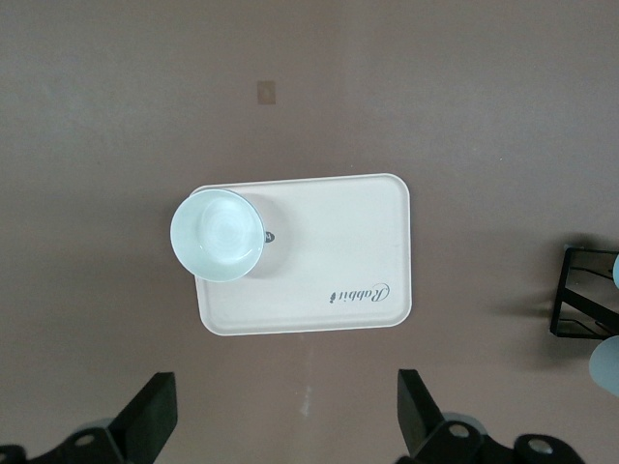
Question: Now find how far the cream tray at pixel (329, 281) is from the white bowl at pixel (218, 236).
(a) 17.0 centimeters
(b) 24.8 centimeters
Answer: a

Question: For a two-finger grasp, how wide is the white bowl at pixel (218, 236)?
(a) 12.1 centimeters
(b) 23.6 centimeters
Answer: a

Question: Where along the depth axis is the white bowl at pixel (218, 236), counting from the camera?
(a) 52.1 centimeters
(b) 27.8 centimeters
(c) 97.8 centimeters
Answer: a

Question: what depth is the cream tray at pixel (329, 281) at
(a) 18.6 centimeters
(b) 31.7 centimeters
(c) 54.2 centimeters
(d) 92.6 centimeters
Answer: c

